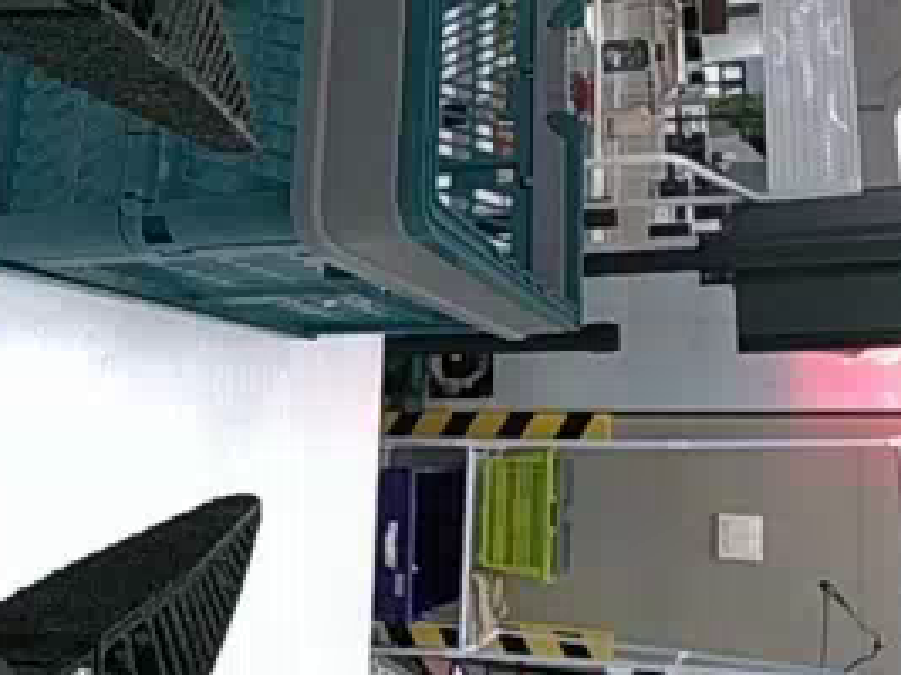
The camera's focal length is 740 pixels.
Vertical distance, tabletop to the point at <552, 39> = 8 inches
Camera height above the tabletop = 15 inches
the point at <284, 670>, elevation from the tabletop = 0 inches
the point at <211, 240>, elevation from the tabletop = 6 inches
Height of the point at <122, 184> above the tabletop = 4 inches
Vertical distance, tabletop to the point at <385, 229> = 9 inches
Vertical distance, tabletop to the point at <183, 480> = 0 inches
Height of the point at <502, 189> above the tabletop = 7 inches
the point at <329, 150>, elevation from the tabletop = 8 inches
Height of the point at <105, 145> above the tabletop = 3 inches
